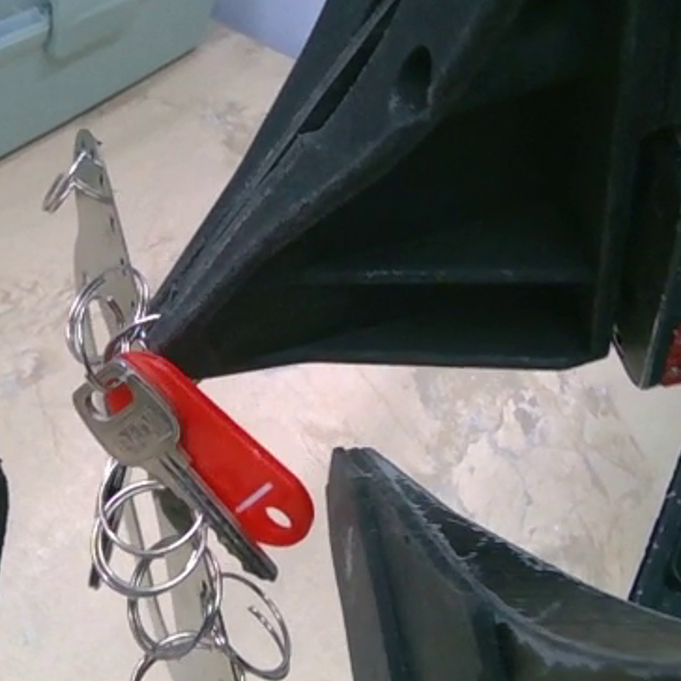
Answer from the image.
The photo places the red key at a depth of 15 centimetres.
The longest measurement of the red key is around 5 centimetres.
